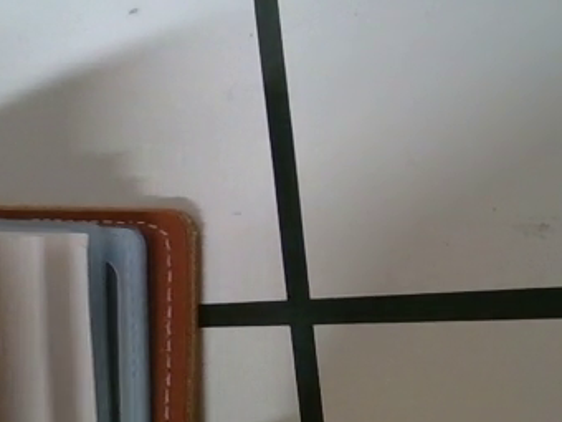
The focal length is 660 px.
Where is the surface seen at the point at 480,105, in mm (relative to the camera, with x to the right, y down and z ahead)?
(25, -13, 89)

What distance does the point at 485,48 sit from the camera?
0.291ft

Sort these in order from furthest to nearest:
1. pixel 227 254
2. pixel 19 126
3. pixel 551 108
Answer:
pixel 19 126
pixel 227 254
pixel 551 108

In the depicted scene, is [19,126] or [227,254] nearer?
[227,254]

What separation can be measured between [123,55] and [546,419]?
8.7 cm

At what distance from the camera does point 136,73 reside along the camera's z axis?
113 millimetres

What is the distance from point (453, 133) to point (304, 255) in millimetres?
27

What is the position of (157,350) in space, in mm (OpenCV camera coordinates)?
(-21, 24, 109)

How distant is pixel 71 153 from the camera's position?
0.397ft

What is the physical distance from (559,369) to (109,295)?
69 mm

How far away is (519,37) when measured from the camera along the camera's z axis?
0.09 m

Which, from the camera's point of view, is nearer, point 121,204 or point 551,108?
point 551,108

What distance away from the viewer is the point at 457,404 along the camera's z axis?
9.1cm

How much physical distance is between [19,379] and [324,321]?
61mm

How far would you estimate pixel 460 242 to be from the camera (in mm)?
91

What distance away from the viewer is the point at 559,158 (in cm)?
8.5

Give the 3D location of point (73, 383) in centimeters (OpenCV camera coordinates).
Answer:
(-3.8, 3.1, 11.3)

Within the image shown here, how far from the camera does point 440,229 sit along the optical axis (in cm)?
9.2

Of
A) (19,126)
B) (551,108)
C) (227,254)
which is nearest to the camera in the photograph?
(551,108)

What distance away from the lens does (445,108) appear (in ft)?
0.30

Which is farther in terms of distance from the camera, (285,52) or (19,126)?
(19,126)

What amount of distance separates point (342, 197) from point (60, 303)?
5.3 centimetres

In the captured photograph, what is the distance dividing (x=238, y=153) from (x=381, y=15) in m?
0.03
